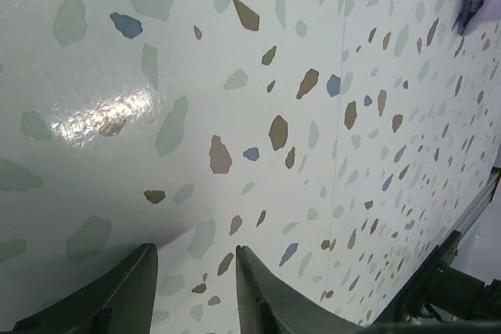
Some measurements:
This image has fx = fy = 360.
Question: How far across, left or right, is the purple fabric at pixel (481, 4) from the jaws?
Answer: Roughly 22.1 cm right for the purple fabric at pixel (481, 4).

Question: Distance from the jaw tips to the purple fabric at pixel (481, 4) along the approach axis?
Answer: Roughly 21.5 cm.

